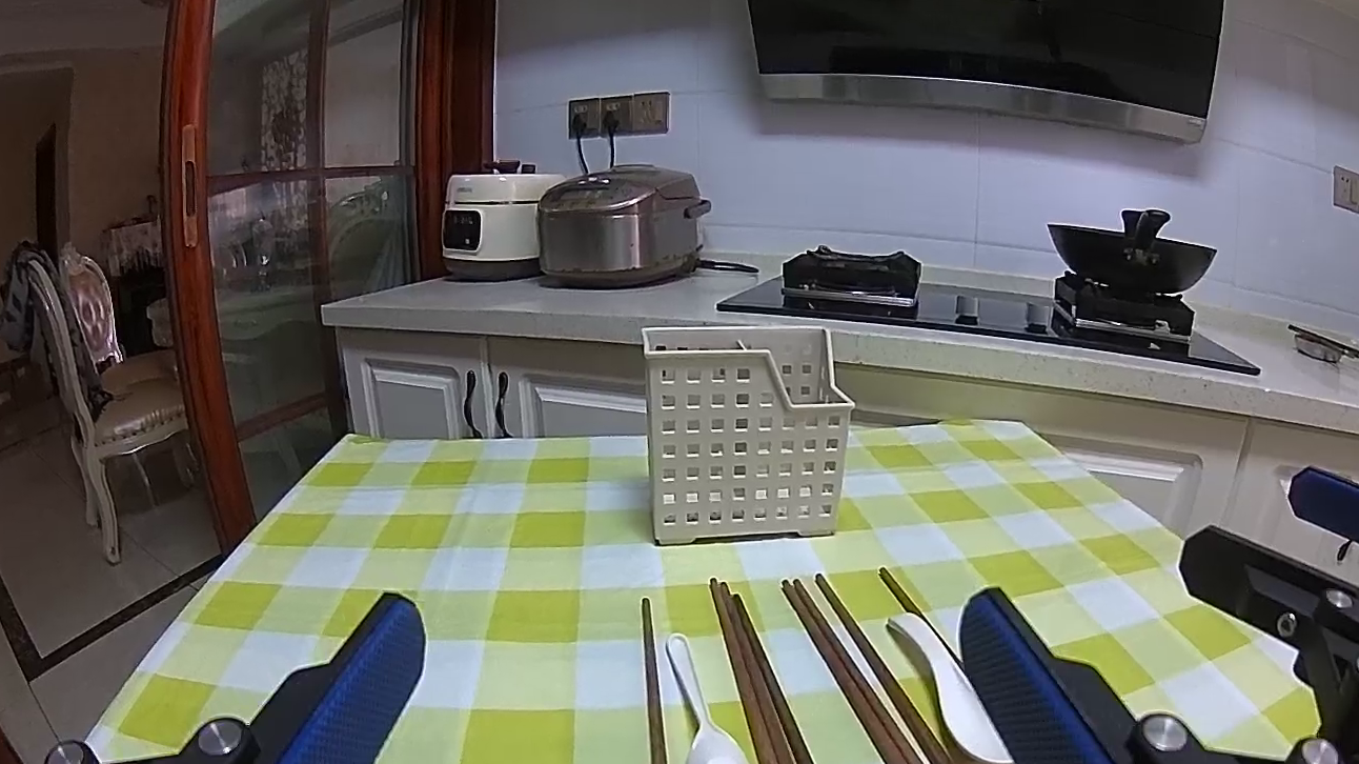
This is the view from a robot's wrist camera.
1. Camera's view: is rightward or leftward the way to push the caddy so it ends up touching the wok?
Rightward
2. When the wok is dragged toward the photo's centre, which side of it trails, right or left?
Right
